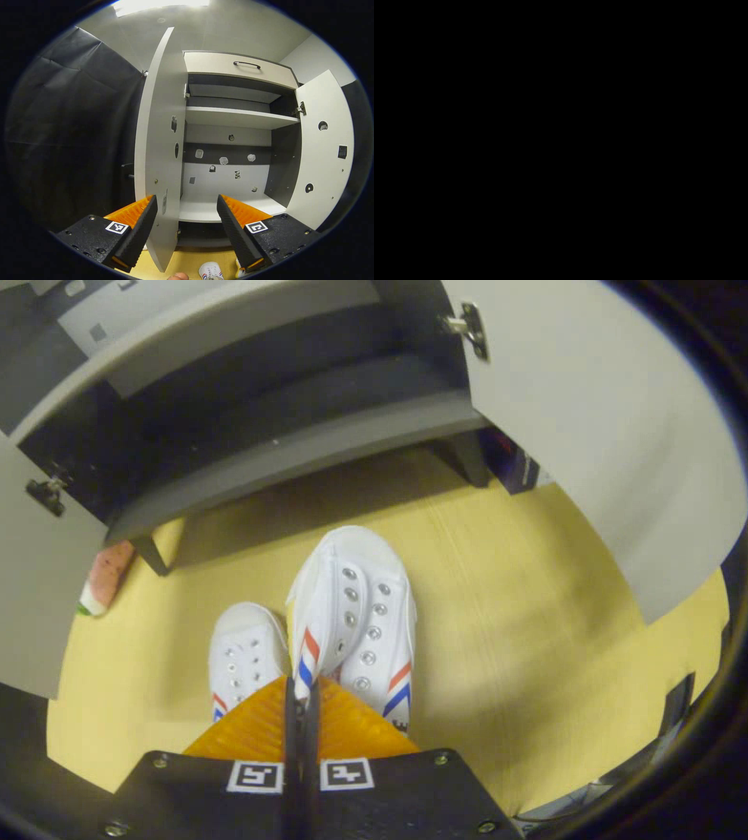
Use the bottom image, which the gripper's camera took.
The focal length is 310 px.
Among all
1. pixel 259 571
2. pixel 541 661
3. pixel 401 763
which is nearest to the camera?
pixel 401 763

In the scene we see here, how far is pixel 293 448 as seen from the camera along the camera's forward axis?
28.7 centimetres

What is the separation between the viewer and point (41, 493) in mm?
155

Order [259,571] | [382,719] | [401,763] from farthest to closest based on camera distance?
[259,571], [382,719], [401,763]

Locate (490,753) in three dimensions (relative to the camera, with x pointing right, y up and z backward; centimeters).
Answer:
(11.1, -17.9, -19.6)

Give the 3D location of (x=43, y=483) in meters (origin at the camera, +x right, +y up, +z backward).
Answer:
(-0.320, 0.091, -0.161)

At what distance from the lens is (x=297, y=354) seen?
1.435 ft

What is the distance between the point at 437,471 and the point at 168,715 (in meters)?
0.48

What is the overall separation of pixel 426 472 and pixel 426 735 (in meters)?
0.35

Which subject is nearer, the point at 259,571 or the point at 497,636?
the point at 497,636

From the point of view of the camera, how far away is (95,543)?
22.8cm

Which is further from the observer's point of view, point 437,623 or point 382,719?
point 437,623

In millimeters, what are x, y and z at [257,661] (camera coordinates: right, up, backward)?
(-97, -102, -239)

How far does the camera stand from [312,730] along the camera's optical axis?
94 mm

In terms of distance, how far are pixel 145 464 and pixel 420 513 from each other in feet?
1.39

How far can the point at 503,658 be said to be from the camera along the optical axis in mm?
245

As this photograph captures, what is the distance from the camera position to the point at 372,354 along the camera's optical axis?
0.47 meters

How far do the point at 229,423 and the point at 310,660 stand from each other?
1.383 feet

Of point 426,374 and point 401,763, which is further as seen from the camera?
point 426,374

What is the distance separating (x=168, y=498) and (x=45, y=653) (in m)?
0.23

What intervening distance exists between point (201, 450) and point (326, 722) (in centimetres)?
40.0

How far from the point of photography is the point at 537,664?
0.23m

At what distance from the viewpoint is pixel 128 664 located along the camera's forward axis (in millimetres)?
277
